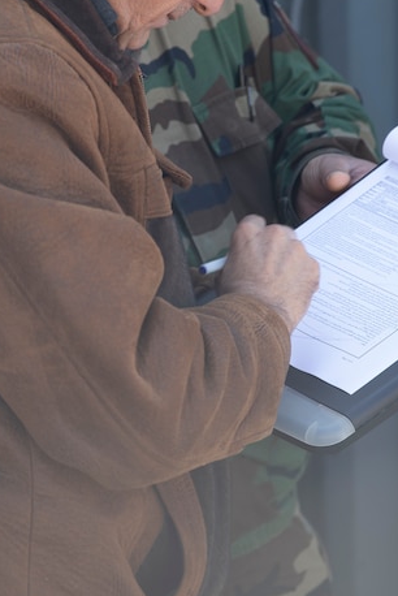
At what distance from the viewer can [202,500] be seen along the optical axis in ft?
4.90

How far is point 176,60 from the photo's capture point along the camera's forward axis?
2.07 meters

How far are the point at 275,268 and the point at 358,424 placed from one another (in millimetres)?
162

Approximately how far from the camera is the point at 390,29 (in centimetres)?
310

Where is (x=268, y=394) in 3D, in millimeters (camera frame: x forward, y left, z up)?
(1372, -59, -83)

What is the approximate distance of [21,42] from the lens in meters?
1.28

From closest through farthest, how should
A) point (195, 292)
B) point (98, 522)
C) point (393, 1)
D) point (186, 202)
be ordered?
point (98, 522)
point (195, 292)
point (186, 202)
point (393, 1)

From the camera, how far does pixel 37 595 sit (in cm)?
136

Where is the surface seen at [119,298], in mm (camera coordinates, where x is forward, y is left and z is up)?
(1260, 63, 0)

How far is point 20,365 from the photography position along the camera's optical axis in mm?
1271

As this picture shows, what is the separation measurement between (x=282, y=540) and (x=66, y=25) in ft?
3.27

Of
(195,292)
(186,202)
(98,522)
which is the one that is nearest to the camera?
(98,522)

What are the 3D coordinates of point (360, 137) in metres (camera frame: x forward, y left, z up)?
(2.07, -0.21, 0.21)

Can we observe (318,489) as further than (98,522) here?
Yes

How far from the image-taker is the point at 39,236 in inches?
48.6

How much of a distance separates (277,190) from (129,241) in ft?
2.80

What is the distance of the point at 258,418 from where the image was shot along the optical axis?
54.0 inches

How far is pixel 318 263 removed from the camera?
1.54 metres

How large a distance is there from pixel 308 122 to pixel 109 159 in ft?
2.52

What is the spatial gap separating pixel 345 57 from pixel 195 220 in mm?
1158

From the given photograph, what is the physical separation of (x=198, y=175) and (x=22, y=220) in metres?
0.86

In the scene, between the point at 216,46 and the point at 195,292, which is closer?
the point at 195,292

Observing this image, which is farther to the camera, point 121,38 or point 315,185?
point 315,185
